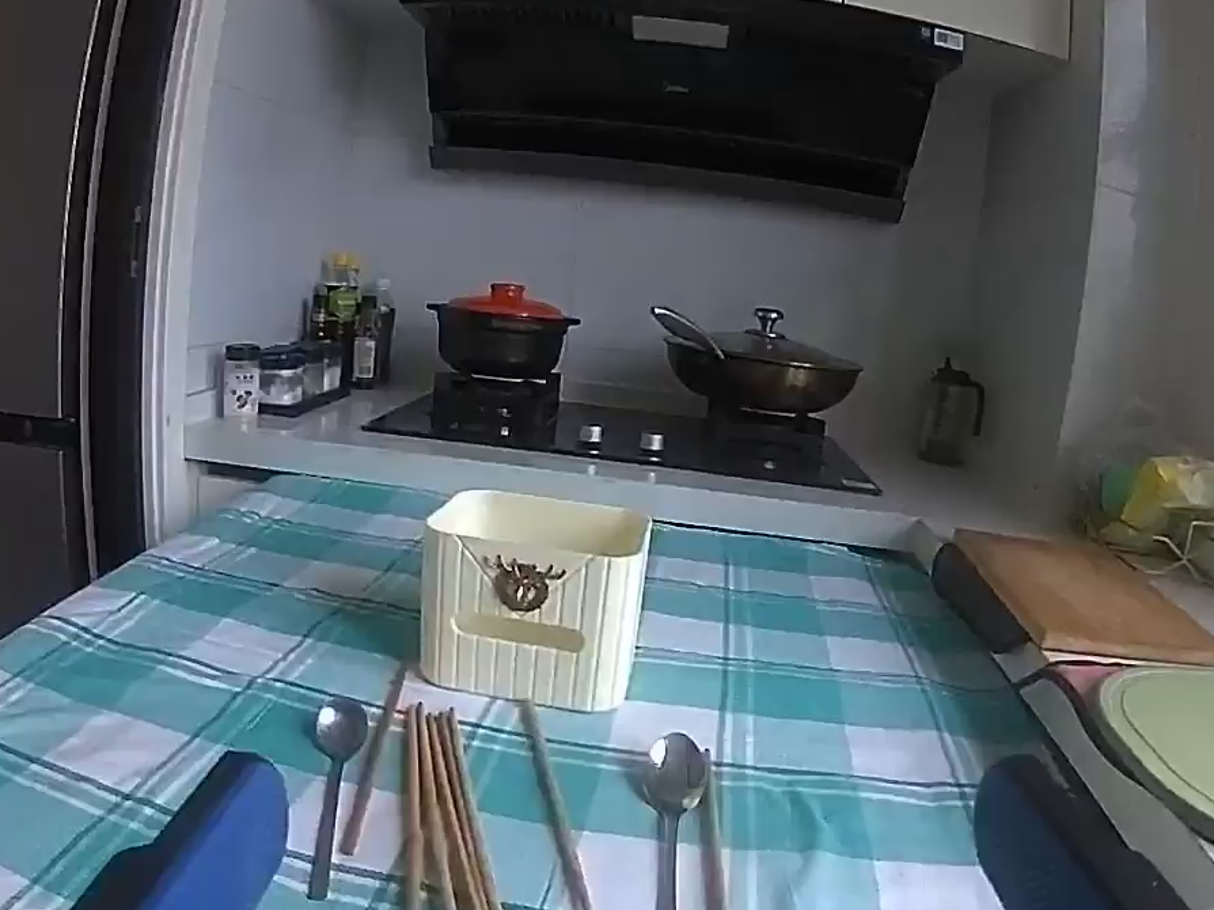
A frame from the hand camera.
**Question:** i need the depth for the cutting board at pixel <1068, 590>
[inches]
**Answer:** 30.0 in

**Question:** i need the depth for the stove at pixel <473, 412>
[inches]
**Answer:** 51.8 in

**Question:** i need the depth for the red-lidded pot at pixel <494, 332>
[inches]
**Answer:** 50.2 in

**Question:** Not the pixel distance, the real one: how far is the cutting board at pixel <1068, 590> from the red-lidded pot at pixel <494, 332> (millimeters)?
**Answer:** 905 mm

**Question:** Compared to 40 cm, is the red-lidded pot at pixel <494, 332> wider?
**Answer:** no

